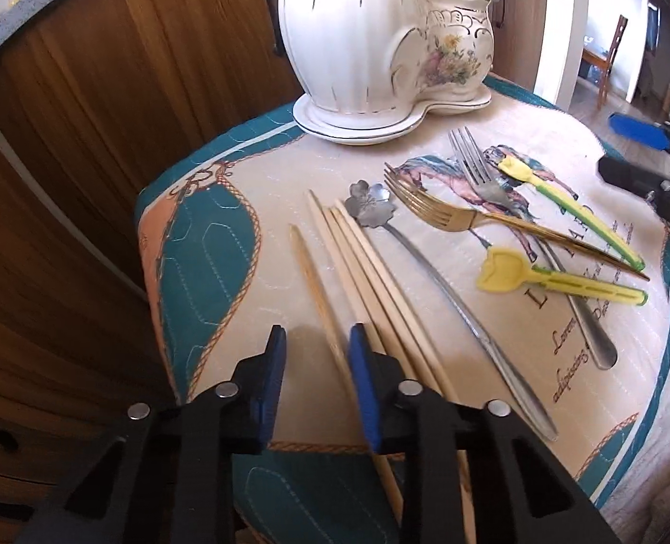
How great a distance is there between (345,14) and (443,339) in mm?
166

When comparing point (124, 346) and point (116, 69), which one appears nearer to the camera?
point (116, 69)

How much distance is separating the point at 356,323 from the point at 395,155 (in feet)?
0.406

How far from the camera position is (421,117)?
179 mm

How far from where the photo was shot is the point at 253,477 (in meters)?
0.095

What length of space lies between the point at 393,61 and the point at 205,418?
0.598ft

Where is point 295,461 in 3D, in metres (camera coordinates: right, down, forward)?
(-0.014, 0.076, 0.099)

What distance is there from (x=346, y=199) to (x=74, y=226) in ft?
1.553

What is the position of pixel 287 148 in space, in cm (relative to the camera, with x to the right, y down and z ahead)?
(-3.5, -9.2, 20.2)

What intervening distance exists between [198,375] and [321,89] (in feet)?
0.579

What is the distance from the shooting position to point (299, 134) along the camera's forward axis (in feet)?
0.695

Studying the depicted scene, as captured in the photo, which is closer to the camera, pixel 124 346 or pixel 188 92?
pixel 188 92

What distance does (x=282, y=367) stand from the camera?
0.361 feet

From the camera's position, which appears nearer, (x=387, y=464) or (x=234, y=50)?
(x=387, y=464)

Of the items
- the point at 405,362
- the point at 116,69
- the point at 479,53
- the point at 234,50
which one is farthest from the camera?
the point at 234,50

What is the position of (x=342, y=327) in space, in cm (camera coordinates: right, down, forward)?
(0.4, 2.5, 13.1)

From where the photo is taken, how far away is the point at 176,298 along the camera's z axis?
0.470 ft

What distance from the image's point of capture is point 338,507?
0.087 metres

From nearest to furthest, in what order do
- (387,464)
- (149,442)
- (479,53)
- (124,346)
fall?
(149,442), (387,464), (479,53), (124,346)

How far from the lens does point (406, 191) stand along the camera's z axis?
0.552 feet

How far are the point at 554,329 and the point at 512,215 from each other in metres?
0.075

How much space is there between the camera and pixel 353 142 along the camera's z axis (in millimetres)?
176

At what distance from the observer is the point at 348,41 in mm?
118
